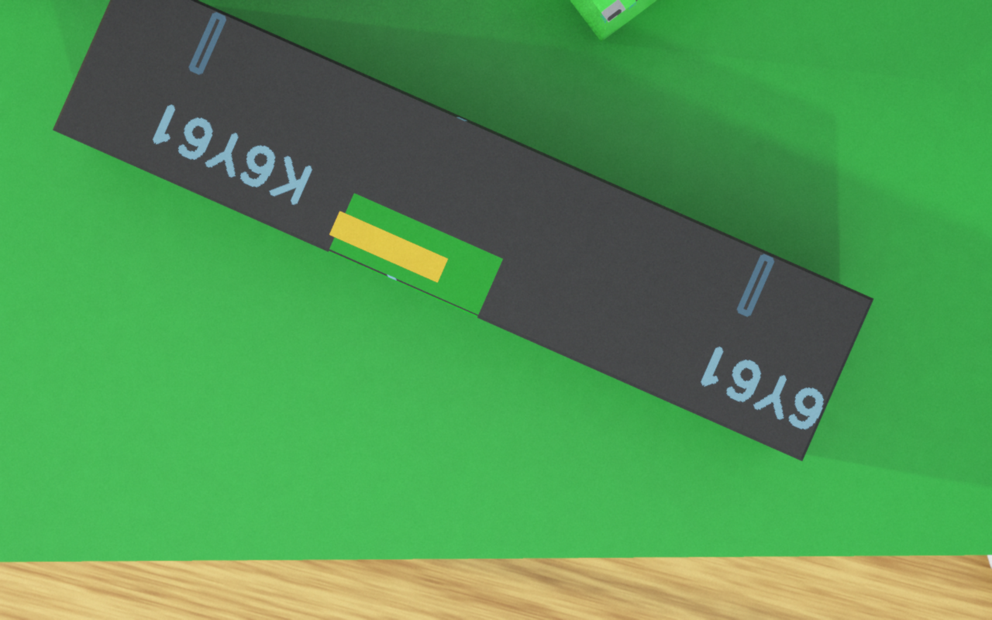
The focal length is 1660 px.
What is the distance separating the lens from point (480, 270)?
1.345 ft

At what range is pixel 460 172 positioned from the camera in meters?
0.410

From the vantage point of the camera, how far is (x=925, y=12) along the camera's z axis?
0.451 meters

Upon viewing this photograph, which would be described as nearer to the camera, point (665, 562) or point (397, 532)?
point (397, 532)

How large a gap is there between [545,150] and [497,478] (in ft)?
0.295

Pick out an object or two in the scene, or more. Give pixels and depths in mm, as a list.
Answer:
- box (466, 216): 410 mm

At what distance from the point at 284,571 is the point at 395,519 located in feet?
0.849

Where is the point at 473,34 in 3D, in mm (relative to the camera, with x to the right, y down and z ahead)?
(-6, -75, 451)

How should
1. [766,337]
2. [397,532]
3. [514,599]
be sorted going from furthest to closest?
[514,599], [397,532], [766,337]

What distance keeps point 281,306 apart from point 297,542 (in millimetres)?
64

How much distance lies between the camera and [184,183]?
0.410 meters

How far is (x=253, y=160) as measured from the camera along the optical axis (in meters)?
0.410

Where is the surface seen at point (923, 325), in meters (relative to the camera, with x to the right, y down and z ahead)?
(0.116, 0.004, 0.451)

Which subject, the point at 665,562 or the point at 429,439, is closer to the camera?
the point at 429,439

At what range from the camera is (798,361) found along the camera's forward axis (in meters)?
0.410

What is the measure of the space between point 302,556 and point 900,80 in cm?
20.7

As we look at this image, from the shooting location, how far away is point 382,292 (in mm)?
451

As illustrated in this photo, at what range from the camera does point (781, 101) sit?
0.451 meters
